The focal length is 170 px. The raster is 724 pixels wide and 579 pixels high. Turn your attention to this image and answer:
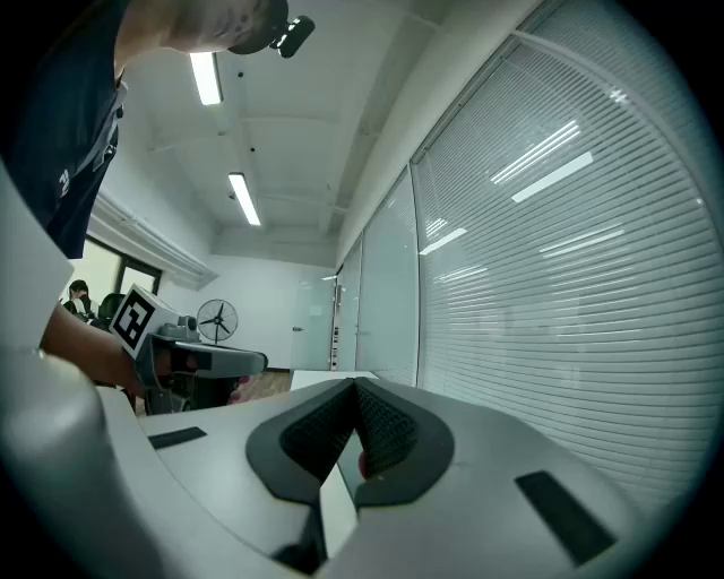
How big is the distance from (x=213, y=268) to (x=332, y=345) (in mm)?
2872

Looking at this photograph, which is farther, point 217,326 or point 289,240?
point 289,240

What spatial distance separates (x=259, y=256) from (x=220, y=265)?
2.786 ft

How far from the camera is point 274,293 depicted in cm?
310.3

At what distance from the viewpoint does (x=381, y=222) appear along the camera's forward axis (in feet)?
4.567

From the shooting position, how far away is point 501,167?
38.4 centimetres

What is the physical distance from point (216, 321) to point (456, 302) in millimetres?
3301

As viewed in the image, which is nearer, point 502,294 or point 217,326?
point 502,294

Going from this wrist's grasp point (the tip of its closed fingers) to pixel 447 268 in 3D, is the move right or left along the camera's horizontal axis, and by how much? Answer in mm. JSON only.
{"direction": "right", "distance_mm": 363}

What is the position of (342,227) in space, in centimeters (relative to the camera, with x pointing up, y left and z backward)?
(120.7, 35.0, -318.6)

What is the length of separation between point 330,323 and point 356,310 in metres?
1.640

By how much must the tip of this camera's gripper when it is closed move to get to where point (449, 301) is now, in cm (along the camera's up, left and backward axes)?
(0.8, -35.9, -51.9)

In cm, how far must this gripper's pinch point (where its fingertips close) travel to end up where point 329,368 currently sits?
348.9

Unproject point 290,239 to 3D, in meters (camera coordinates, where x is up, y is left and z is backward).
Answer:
(1.072, 1.478, -3.369)

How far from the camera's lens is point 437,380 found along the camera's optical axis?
2.049ft

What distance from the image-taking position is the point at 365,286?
1.667 metres

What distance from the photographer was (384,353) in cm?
113.2

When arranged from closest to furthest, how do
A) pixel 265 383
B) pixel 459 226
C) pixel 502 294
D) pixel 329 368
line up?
pixel 502 294 < pixel 459 226 < pixel 265 383 < pixel 329 368

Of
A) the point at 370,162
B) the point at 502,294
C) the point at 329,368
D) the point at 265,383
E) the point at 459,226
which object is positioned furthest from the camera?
the point at 329,368

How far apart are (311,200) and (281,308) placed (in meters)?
2.031

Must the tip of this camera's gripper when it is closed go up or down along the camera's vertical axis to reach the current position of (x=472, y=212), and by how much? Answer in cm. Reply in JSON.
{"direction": "up", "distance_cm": 33.9}

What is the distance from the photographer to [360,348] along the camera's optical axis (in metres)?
1.631

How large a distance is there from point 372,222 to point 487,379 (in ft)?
5.094

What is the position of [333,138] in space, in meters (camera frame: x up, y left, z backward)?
(1.729, 0.308, -1.553)

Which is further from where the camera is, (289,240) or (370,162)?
(289,240)

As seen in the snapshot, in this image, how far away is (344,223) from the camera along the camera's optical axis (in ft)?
9.866

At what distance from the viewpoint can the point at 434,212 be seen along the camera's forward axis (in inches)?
28.94
